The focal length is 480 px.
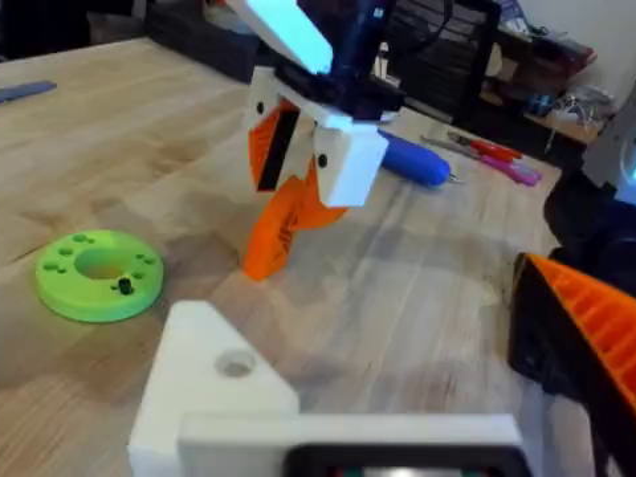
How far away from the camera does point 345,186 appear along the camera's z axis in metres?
0.327

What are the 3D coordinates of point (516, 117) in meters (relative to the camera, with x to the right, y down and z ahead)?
(0.797, -0.488, 1.989)

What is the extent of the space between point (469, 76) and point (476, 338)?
1389 mm

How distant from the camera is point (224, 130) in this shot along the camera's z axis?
641 mm

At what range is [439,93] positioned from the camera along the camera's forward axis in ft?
5.545

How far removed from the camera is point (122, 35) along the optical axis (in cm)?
213.1

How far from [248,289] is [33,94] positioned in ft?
1.311

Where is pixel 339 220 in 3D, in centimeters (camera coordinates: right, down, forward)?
(2.4, -2.0, 53.9)

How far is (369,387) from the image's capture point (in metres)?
0.358

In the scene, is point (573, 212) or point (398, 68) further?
point (398, 68)

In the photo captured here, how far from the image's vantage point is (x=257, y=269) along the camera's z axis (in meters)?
0.412

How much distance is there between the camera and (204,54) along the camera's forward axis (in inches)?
31.99

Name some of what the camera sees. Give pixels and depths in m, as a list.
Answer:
- wedge [278, 228]: 0.395 m

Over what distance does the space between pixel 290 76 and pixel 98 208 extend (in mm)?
226

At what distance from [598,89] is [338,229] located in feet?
7.300

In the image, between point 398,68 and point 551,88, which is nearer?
point 398,68

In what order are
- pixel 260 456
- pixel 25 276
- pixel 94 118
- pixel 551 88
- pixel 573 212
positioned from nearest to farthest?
pixel 260 456 < pixel 25 276 < pixel 573 212 < pixel 94 118 < pixel 551 88

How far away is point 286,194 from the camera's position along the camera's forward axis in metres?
0.392
